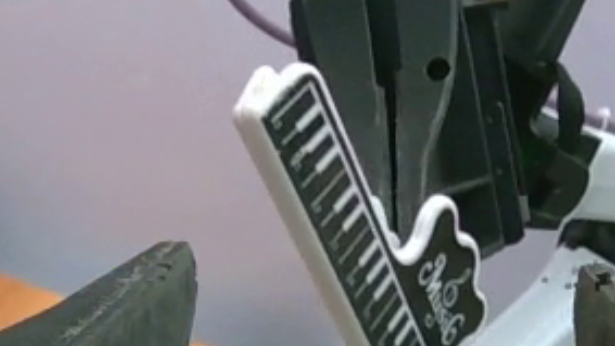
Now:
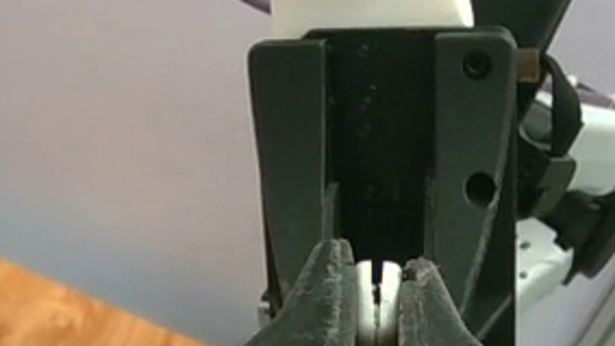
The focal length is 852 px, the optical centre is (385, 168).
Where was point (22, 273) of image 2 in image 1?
hidden
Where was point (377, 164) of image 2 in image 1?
moved
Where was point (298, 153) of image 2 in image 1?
moved
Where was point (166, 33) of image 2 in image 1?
[215, 77]
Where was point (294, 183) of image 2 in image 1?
moved
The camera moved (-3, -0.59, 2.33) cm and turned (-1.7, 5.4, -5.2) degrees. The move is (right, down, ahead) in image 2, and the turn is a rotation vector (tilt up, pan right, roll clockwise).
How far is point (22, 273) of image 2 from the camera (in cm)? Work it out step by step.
Same point in image 1: hidden, so can't triangulate
Estimated depth: about 76.1 cm
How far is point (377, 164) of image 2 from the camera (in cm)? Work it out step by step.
Same point in image 1: it moved, so can't triangulate
Estimated depth: about 24.3 cm
